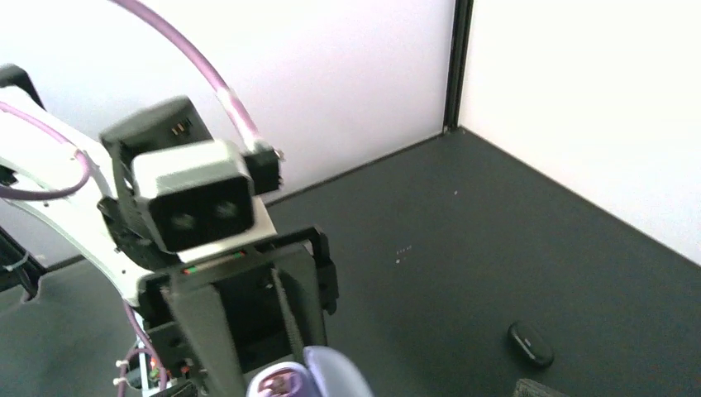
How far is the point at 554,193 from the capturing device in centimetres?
74.0

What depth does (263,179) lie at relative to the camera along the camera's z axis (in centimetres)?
16.7

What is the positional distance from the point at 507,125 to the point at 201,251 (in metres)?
0.829

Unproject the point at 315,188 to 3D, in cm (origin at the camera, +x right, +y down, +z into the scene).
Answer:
(-7.1, -2.4, 81.8)

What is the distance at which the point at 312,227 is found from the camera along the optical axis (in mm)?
209

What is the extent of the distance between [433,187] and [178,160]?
69.1 cm

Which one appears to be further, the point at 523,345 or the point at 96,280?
the point at 96,280

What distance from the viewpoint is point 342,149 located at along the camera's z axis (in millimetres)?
904

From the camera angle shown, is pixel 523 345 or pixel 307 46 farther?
pixel 307 46

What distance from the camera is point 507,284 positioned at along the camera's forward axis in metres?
0.587

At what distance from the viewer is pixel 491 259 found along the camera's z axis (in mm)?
628

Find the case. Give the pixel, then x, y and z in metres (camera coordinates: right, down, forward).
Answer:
[331,374], at (-0.006, 0.067, 0.137)

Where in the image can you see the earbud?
(276, 384)

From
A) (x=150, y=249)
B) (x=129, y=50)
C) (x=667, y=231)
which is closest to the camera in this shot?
(x=150, y=249)

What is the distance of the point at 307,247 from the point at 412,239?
1.635 feet

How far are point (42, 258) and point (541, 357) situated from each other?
88.0 centimetres

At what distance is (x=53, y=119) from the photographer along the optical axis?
32.1 cm

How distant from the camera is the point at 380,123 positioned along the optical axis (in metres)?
0.916

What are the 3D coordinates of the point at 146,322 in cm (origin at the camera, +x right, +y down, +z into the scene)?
(-10.1, 6.2, 17.9)
